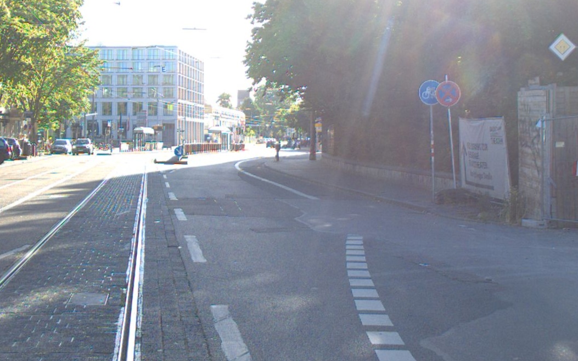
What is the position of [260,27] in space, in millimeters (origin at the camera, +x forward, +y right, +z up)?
(48821, -1580, 8073)

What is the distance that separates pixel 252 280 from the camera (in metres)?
9.70

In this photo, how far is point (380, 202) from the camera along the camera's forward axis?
942 inches

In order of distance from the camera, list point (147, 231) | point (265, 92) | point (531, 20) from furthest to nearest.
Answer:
1. point (265, 92)
2. point (531, 20)
3. point (147, 231)

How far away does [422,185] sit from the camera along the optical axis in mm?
28943

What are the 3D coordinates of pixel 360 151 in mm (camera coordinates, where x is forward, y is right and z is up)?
(43681, 3453, 1387)

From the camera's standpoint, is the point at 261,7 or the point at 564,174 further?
the point at 261,7

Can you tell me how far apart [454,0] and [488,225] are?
1087 centimetres

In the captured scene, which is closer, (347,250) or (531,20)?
(347,250)

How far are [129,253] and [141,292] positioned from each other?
2.97 m

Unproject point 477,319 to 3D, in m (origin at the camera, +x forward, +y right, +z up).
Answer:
(7.92, 1.63, -1.14)

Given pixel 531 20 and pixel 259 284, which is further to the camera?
pixel 531 20

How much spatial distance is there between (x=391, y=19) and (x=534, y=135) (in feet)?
43.3

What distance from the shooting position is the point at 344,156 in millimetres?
48987

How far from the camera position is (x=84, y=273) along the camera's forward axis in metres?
9.88

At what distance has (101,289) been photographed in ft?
28.9

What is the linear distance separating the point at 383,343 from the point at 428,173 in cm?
2161

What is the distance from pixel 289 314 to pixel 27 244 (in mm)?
5948

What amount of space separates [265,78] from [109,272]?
163 ft

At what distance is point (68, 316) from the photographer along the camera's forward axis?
296 inches

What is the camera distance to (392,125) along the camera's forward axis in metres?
36.2

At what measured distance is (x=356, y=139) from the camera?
153 feet

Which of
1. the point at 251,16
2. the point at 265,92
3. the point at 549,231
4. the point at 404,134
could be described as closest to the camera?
the point at 549,231
